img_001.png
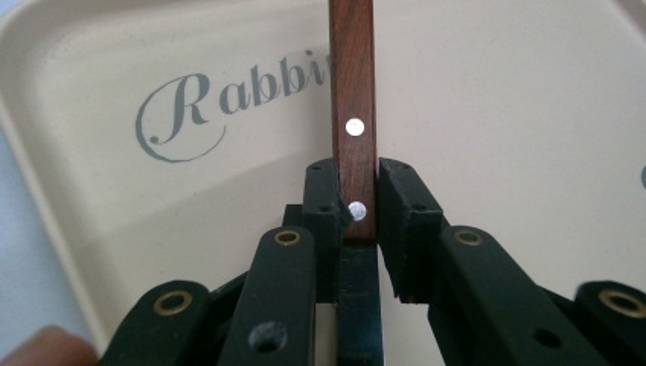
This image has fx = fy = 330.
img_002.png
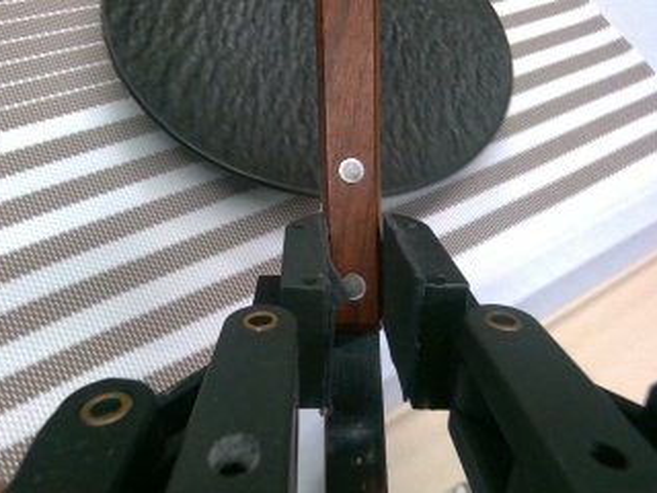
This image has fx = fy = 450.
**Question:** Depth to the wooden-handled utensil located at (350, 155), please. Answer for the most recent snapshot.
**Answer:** Maybe 10.0cm.

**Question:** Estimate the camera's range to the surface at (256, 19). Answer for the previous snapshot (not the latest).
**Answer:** About 14.0cm.

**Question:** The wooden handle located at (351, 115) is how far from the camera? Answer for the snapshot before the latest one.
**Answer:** Close to 9.8cm.

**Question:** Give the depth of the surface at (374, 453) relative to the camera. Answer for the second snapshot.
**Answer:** Its depth is about 8.8cm.

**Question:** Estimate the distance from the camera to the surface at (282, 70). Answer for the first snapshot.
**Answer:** About 13.6cm from the camera.

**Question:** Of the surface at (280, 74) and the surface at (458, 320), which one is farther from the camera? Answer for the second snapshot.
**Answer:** It's the surface at (280, 74).

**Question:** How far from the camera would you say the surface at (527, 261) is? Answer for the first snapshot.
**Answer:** The camera is 14.5cm from the surface at (527, 261).

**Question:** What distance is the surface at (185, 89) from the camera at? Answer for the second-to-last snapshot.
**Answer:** About 12.0cm.

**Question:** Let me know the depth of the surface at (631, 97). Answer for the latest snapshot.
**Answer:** The camera is 29.2cm from the surface at (631, 97).

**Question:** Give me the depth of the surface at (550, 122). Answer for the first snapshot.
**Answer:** Around 18.1cm.

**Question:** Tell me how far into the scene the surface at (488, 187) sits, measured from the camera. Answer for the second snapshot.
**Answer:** The depth is 23.5cm.

